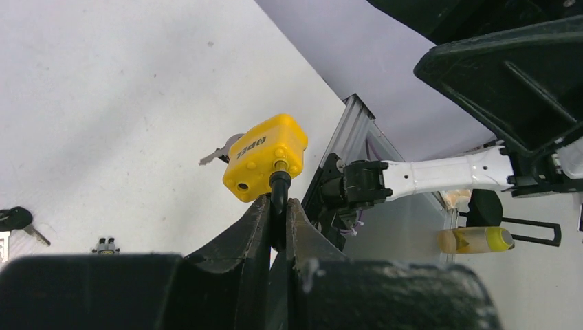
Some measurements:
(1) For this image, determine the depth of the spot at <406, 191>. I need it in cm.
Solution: 49.3 cm.
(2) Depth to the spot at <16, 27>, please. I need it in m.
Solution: 0.364 m.
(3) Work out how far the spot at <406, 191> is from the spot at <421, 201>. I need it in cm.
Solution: 43.4 cm.
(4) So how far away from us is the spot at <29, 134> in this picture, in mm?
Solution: 347 mm.
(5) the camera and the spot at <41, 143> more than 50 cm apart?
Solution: Nope.
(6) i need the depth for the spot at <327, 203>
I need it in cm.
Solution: 59.6 cm.
